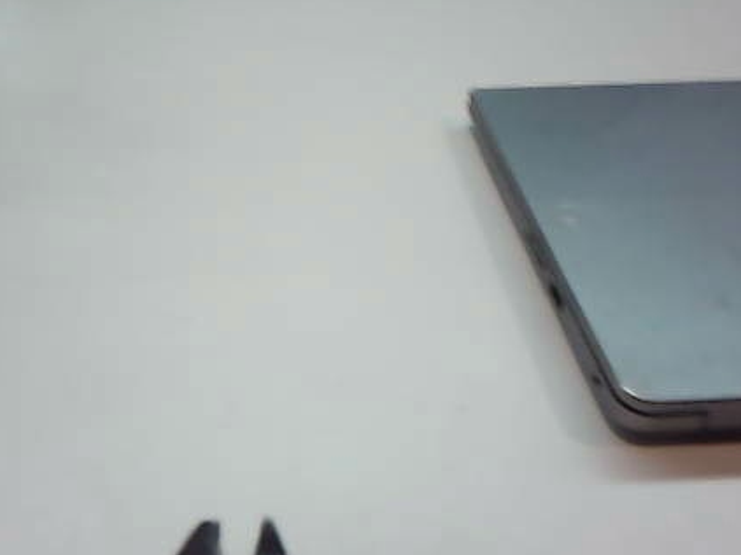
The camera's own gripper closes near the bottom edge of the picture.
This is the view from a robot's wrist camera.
Measure the sideways offset of the laptop from the jaws. Give it in inches. Answer: right: 6.0
After a 3.4 inches push forward along its pointing axis, is the end effector still shy of the laptop? Answer: Yes
